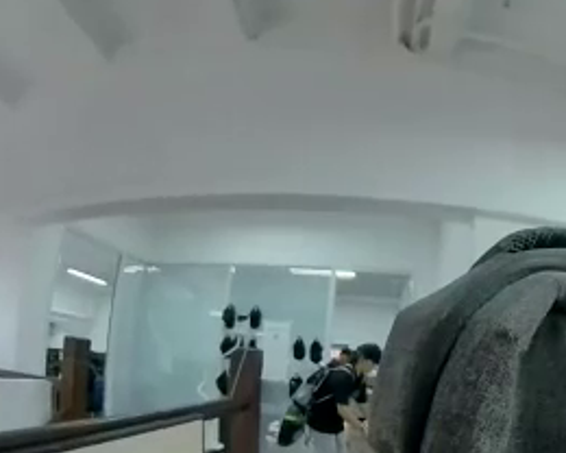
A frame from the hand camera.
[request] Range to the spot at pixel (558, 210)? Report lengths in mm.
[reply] ~1560 millimetres
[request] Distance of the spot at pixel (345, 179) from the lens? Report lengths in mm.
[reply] ~2018 millimetres
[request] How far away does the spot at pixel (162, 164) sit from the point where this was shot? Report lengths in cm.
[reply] ~250.9 centimetres
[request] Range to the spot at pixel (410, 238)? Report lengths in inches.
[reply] ~146.5 inches
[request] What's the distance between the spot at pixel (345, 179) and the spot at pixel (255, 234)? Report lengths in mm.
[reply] ~2434 millimetres
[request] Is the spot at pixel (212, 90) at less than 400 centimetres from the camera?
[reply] yep
